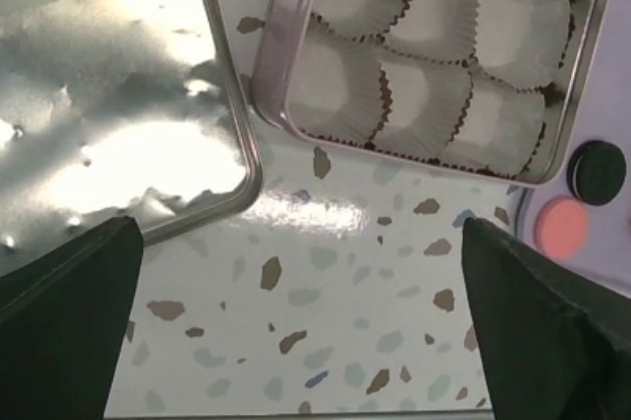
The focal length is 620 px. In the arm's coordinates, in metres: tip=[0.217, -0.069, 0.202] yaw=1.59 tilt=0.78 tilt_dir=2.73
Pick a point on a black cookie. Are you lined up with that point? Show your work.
Black cookie: at (597, 169)
Spot straight below the gripper: (174, 124)
Offset right in the picture ≈ 0.290 m
Offset up in the picture ≈ -0.045 m
Picture right, in the arm's axes = (cos(yaw), sin(yaw)) = (cos(1.59), sin(1.59)) = (-0.019, 1.000)
Picture up, in the arm's axes = (-sin(yaw), cos(yaw)) = (-1.000, -0.019)
Move = offset right * picture right + offset up * picture up = 0.290 * (-0.019, 1.000) + (-0.045) * (-1.000, -0.019) = (0.039, 0.291) m
Target = tip + move = (0.217, -0.069) + (0.039, 0.291) = (0.256, 0.222) m
Length of the move = sqrt(0.039^2 + 0.291^2) = 0.294 m
Lined up (within 0.02 m)? 0.294 >= 0.02, so no
